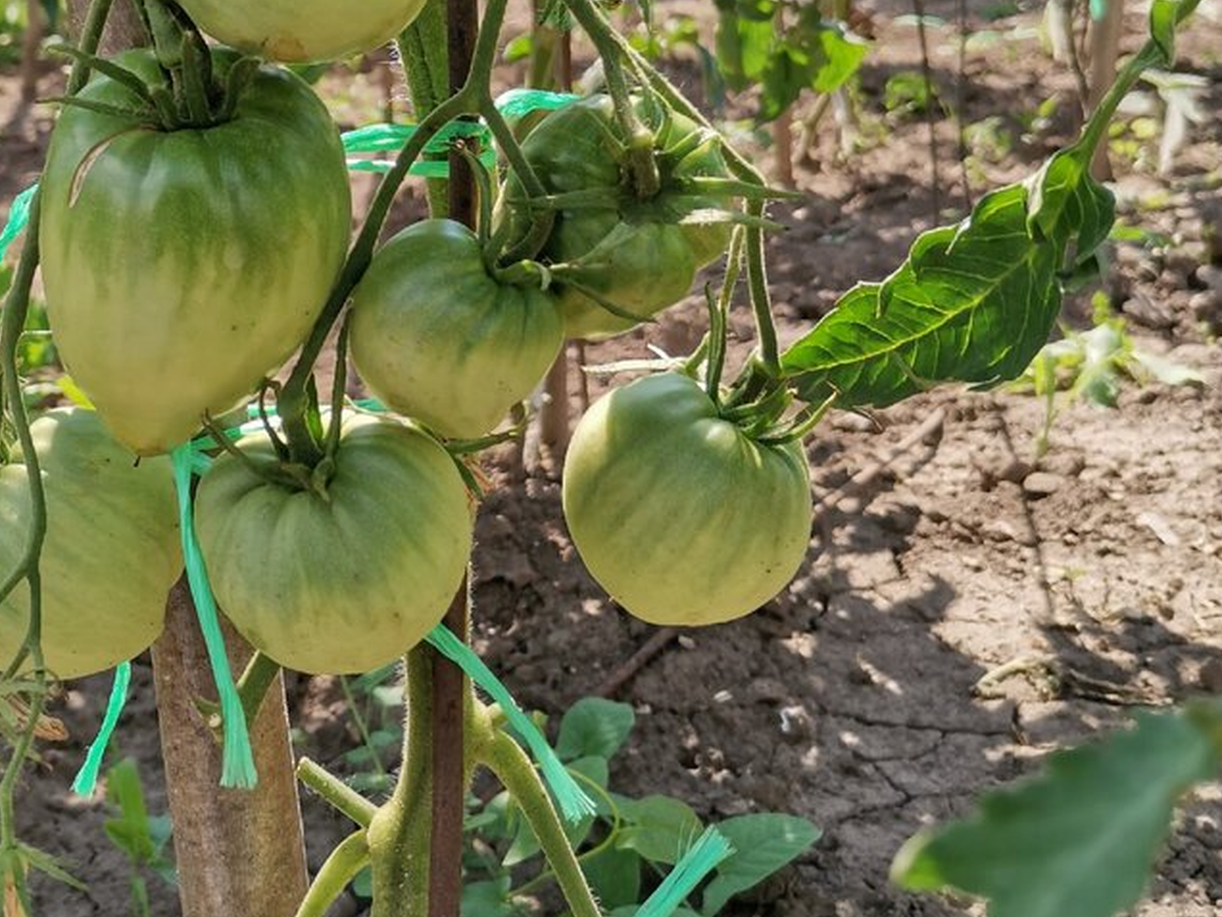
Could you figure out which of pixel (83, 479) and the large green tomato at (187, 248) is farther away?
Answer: pixel (83, 479)
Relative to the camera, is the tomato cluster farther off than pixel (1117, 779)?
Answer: yes
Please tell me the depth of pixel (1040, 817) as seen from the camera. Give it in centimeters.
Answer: 36.6
